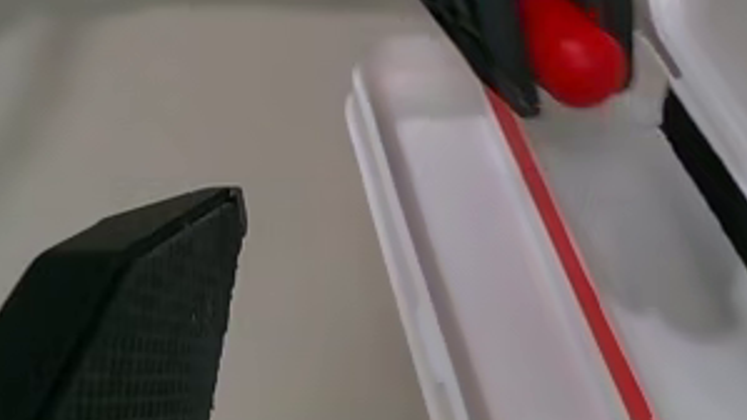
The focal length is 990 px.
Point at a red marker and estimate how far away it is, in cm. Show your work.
Position in the image: (578, 63)
Edge pixels: (521, 13), (614, 93)
Size in the image = sqrt((614 - 521)^2 + (93 - 13)^2) = 123 px
Actual size: about 2.6 cm
Depth = focal length * actual size / size in the image = 990 * 2.6 / 123 = 20.9 cm
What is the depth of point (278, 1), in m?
0.31
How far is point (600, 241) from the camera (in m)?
0.24
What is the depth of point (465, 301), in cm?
22.7
